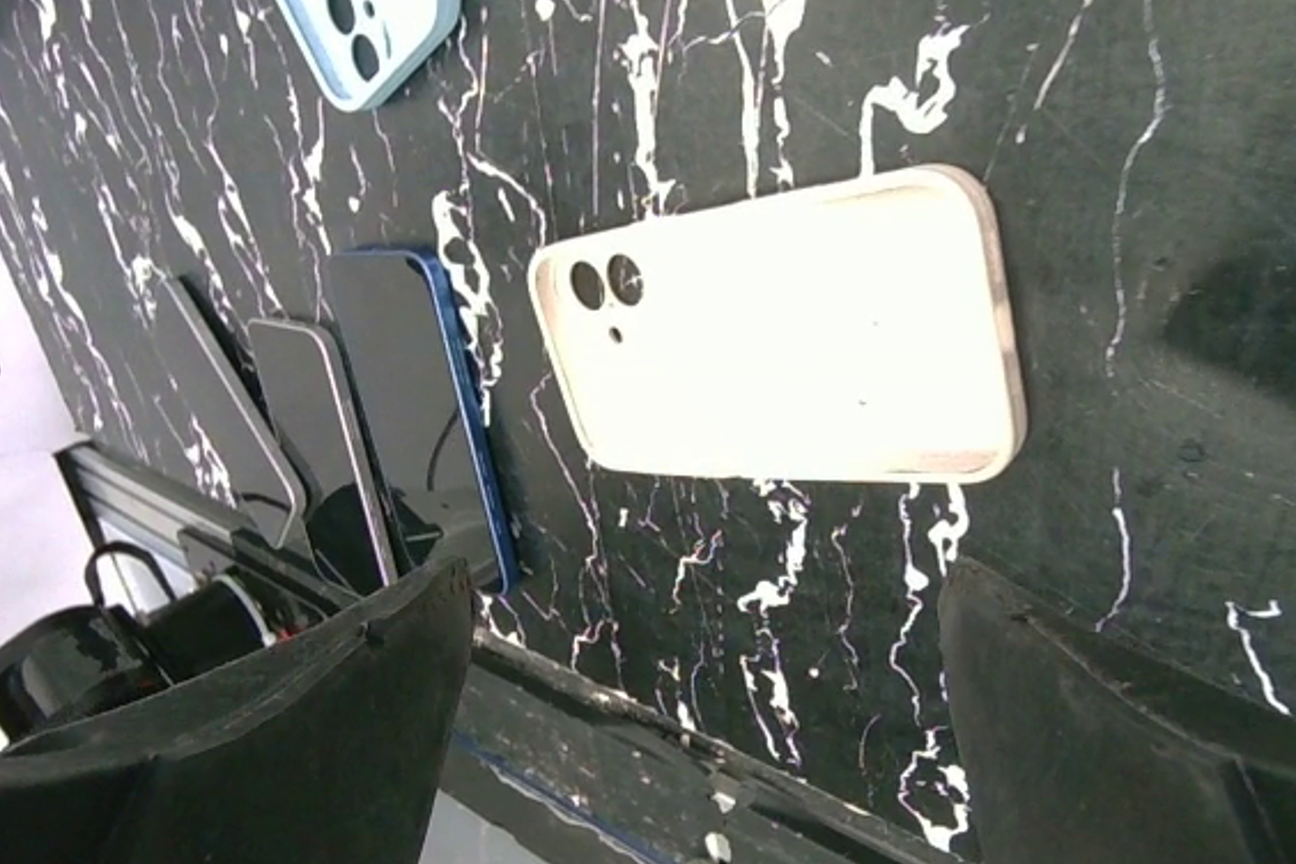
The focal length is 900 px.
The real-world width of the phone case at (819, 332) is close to 79 mm.
